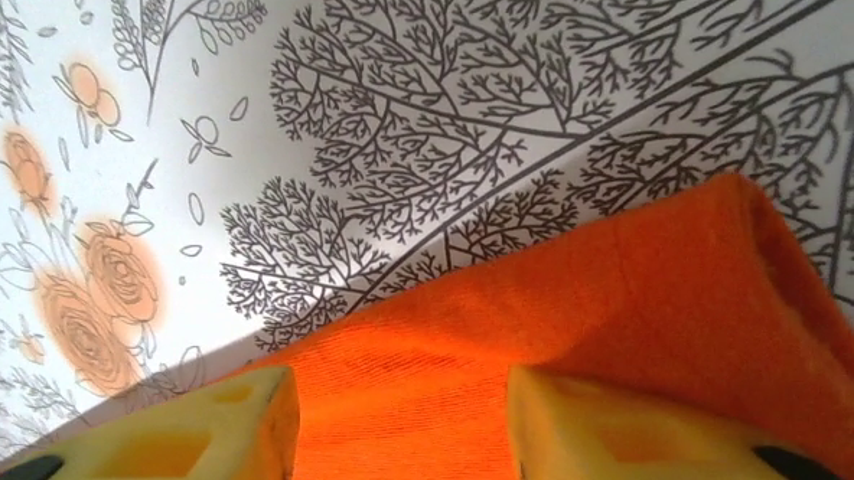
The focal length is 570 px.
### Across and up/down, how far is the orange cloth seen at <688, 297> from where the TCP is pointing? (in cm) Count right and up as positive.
[3.5, 2.8]

